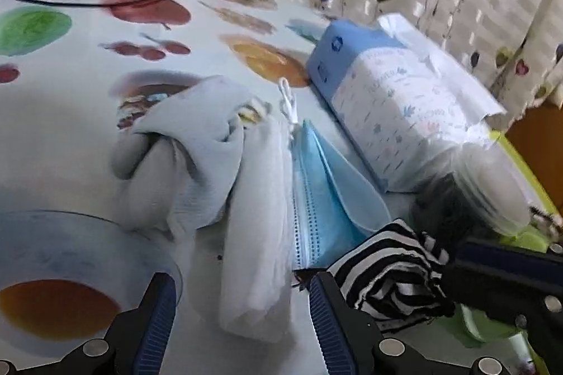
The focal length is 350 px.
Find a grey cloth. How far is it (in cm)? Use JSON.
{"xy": [178, 161], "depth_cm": 12.4}
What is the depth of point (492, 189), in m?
0.17
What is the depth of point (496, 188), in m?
0.17
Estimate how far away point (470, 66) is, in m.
0.71
